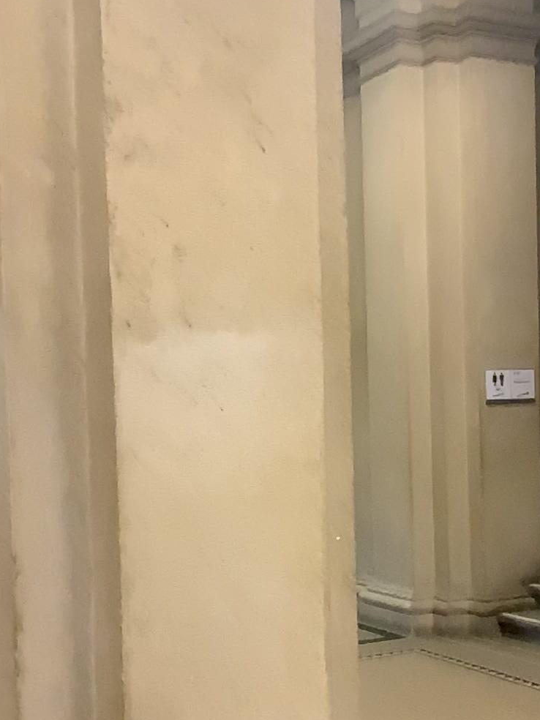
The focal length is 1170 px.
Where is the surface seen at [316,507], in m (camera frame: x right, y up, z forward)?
(0.11, -0.37, 2.90)

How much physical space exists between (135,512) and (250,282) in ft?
1.96

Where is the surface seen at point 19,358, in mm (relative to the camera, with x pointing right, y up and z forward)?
(-571, 1, 2713)

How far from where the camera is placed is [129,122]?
2.65 m

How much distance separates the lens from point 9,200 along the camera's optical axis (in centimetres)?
273

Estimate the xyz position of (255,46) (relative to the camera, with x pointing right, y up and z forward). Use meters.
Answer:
(-0.03, 0.74, 2.80)

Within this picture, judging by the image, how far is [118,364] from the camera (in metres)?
2.64

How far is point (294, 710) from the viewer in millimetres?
2779

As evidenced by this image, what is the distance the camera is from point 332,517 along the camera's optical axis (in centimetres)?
299

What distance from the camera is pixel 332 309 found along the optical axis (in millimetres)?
2969

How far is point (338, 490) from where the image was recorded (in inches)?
119

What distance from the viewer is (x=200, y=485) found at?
8.82ft

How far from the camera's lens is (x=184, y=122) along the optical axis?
8.87 feet
